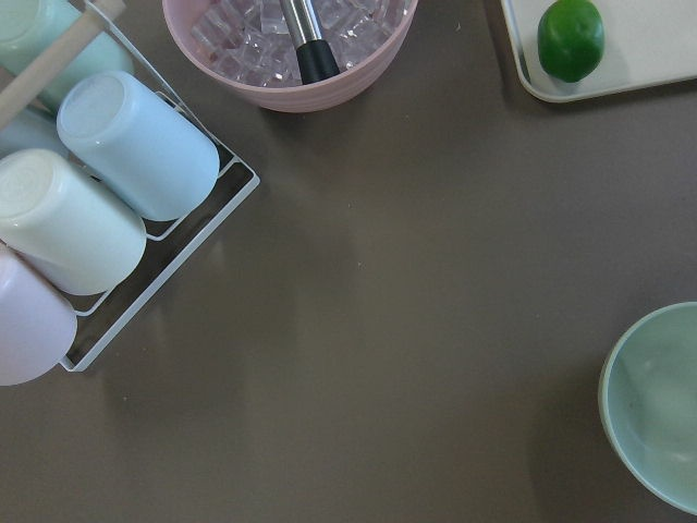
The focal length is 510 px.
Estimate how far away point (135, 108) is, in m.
0.292
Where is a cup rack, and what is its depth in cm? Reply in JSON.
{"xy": [181, 257], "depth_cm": 43.4}
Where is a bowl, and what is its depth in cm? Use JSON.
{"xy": [659, 404], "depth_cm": 36.9}
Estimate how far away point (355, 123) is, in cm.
44.4
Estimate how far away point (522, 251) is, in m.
0.406
